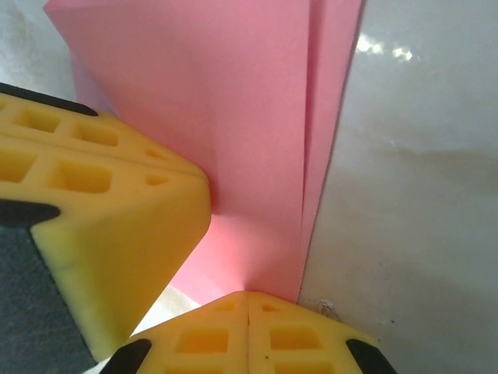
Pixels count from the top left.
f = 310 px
What's the hand-relative offset to the paper at (215, 78) in m? Format: JSON Count right and up and forward as positive. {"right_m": -0.008, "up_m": 0.065, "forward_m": 0.005}
